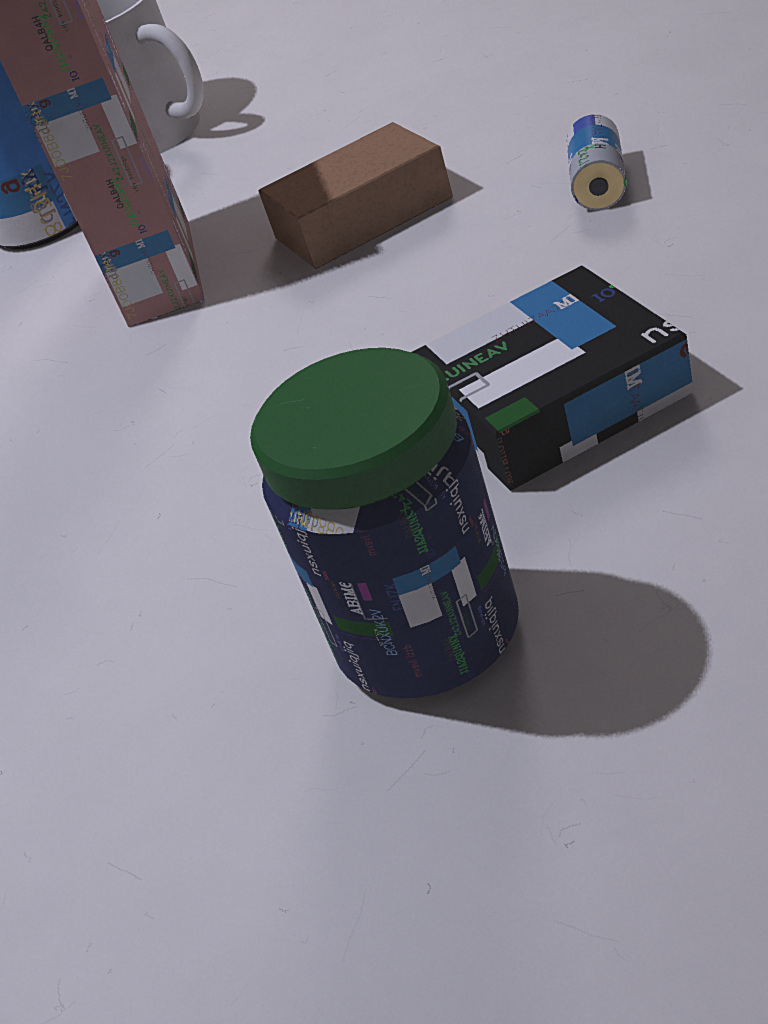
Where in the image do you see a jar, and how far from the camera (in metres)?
(387,520), 0.336 metres

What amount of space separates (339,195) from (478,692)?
0.309m

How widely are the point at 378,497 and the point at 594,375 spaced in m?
0.143

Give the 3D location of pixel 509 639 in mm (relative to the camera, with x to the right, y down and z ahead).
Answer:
(40, 41, 389)

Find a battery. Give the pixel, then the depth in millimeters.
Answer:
(595,162), 569 millimeters

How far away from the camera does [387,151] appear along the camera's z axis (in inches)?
24.64

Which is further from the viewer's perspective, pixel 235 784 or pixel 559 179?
pixel 559 179

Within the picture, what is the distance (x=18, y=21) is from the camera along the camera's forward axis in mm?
525

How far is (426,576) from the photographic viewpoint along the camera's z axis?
1.151 feet

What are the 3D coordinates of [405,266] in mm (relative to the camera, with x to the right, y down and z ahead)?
(10, -120, 595)

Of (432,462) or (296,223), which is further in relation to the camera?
(296,223)

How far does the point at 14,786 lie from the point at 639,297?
0.319m

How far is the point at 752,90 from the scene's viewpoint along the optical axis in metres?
0.634

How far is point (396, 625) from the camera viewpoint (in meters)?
0.361

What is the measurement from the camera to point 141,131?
1.983 feet

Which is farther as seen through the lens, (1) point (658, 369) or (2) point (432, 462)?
(1) point (658, 369)

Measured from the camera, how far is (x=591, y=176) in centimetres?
57.3

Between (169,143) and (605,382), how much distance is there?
447 millimetres

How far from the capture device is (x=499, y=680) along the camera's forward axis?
38.7 centimetres
